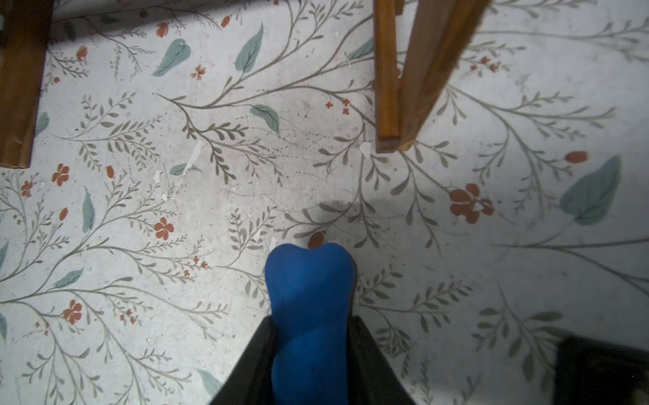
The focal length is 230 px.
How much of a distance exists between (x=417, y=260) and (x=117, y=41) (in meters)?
0.262

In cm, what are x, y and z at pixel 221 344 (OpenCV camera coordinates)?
(-5.3, 7.8, 13.0)

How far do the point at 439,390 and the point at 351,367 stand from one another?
6.3cm

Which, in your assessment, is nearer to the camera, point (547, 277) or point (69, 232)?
point (547, 277)

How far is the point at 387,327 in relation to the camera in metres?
0.116

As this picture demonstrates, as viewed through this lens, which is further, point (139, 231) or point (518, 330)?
point (139, 231)

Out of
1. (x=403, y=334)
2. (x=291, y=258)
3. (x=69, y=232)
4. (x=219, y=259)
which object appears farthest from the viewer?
(x=69, y=232)

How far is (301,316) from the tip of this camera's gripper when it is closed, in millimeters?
16

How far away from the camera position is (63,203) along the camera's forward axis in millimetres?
172

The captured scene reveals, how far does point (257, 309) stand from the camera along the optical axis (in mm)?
128

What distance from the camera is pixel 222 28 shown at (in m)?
0.159

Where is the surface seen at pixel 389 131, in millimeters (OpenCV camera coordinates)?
(36, -30, 107)

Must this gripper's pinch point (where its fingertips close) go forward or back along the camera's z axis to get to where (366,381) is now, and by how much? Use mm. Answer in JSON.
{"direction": "back", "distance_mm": 33}

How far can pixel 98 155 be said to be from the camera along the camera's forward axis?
6.69 inches

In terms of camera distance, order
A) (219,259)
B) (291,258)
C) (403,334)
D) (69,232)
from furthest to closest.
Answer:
(69,232), (219,259), (403,334), (291,258)

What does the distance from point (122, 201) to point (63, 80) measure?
0.397 feet

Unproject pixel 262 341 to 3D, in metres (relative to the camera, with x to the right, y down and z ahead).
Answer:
(-0.017, 0.045, 0.077)

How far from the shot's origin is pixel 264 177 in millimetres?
139

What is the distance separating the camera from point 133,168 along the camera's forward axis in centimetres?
16.1

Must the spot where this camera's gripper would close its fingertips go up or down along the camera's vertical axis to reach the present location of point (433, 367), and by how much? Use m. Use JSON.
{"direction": "down", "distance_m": 0.025}

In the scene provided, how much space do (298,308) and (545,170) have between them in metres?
0.130

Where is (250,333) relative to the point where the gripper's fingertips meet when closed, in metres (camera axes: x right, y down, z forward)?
(-0.036, 0.020, 0.032)

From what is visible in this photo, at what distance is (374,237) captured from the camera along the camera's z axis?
122 mm

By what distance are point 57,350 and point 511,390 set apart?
0.272 meters

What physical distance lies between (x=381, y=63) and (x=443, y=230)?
84 mm

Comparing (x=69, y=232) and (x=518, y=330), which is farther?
(x=69, y=232)

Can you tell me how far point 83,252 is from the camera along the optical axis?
0.531 ft
